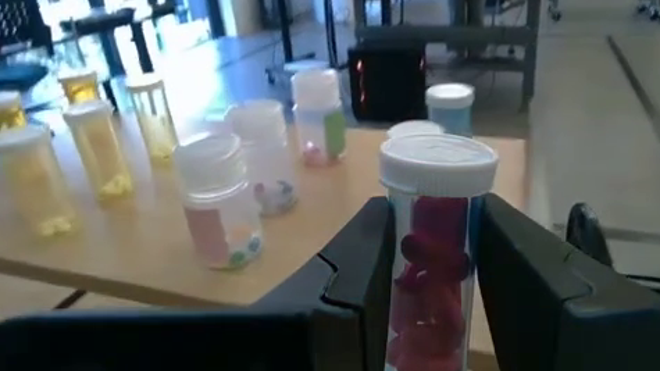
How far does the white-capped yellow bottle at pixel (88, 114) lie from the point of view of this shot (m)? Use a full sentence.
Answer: The white-capped yellow bottle at pixel (88, 114) is at a depth of 0.261 meters.
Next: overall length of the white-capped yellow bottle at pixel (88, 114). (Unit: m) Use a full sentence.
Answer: In the real world, the longest dimension of the white-capped yellow bottle at pixel (88, 114) is about 0.063 meters.
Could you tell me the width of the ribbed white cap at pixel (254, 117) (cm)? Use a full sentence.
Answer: Width-wise, the ribbed white cap at pixel (254, 117) comes in at 3.1 centimeters.
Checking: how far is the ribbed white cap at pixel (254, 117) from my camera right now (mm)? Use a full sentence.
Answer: From the lens, the ribbed white cap at pixel (254, 117) is about 246 millimeters away.
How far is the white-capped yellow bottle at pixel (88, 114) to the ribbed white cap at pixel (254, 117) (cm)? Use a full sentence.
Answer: Taking depth into account, the white-capped yellow bottle at pixel (88, 114) and the ribbed white cap at pixel (254, 117) are 10.4 centimeters apart.
